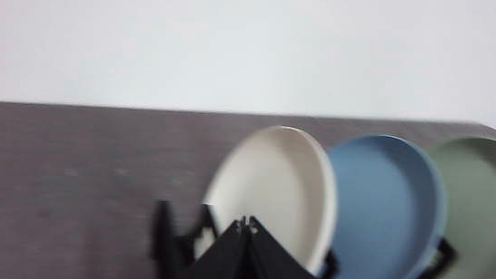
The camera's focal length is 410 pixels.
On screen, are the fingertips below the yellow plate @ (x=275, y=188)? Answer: yes
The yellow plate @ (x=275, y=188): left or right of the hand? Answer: right
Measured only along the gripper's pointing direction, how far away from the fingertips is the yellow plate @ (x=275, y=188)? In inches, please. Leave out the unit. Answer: 11.5
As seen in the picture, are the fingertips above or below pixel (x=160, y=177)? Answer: below
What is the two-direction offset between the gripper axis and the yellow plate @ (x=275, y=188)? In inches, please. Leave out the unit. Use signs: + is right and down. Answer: (1.3, 5.0)
